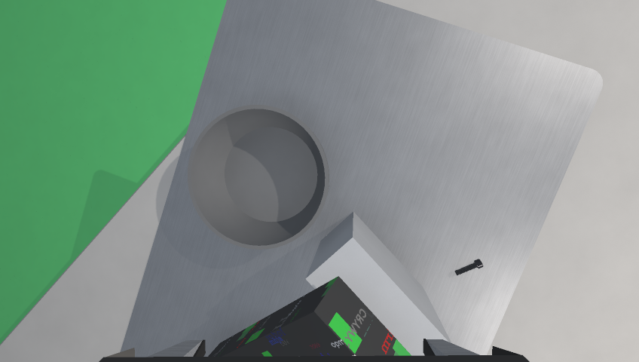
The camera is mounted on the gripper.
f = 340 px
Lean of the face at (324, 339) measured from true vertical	56 degrees
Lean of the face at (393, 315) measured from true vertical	90 degrees
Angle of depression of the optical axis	83 degrees
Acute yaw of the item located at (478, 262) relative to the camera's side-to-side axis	26 degrees
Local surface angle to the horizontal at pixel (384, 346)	56 degrees
